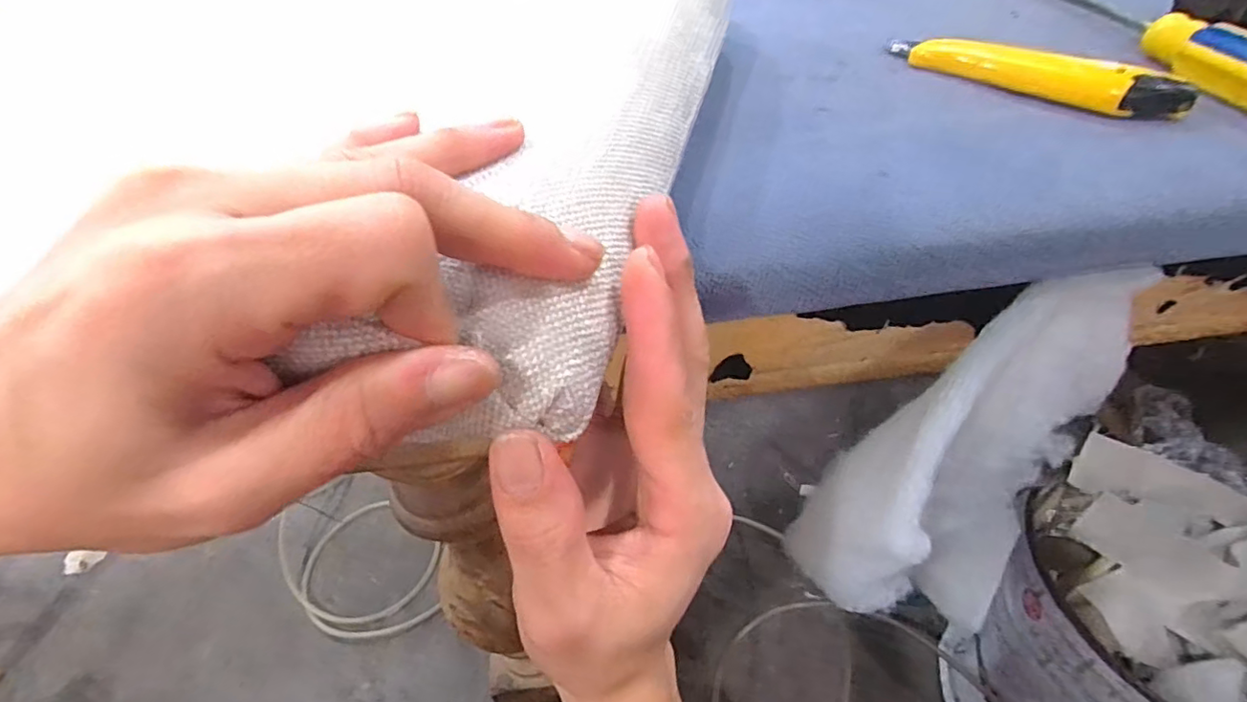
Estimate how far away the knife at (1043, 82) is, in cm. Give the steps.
Opposite edges: (889, 54), (1195, 102)
Physical size across the view ≈ 17.4 cm
Apparent size = √((1195 - 889)² + (102 - 54)²) = 310 px
Focal length ≈ 590 px
Distance from the camera = focal length · physical size / apparent size = 590 · 17.4 / 310 = 33.1 cm
